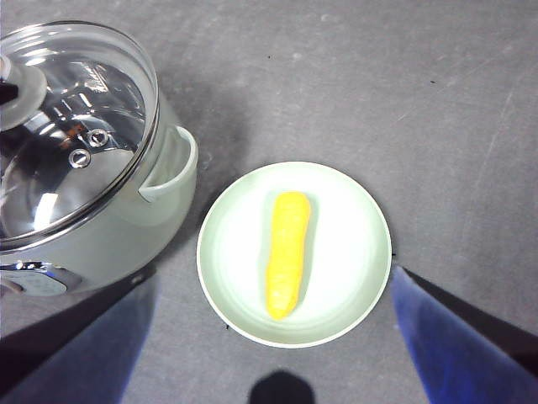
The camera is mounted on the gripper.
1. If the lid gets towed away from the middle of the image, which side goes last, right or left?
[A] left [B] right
B
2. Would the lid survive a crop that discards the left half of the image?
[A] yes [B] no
B
